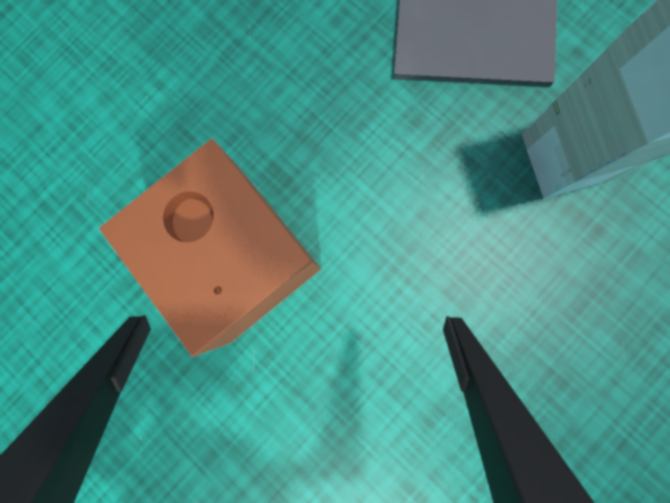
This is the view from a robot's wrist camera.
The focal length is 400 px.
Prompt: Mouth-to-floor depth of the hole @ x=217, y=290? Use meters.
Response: 0.003 m

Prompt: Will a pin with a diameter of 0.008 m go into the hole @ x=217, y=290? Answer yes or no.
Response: No

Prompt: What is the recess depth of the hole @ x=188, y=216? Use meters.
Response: 0.010 m

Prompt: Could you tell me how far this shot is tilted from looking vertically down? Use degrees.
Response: 7 deg

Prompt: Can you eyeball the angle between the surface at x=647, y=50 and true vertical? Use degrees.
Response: 0 deg

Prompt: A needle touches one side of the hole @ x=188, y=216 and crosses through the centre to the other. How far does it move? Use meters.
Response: 0.025 m

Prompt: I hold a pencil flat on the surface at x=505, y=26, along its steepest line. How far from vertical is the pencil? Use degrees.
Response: 90 deg

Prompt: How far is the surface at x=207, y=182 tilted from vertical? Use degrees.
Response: 90 deg

